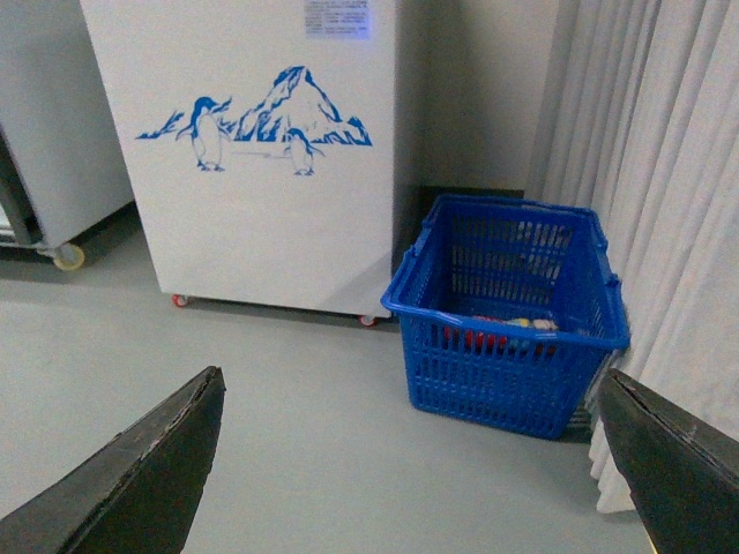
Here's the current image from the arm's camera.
I want the one farther from the camera, the spot at pixel <288, 156> or the spot at pixel <699, 486>.
spot at pixel <288, 156>

camera to the spot at pixel <641, 331> distance pls
Answer in centimeters. Digits only.
55.0

What's the camera's distance to the spot at pixel <639, 152> in centimeters? Digits only.
61.8

What distance is the spot at pixel <529, 350> from the camera at in centimeters? Digits only.
65.9

How do the spot at pixel <659, 27> and the spot at pixel <213, 87> compare, which is closer to the camera?
spot at pixel <659, 27>

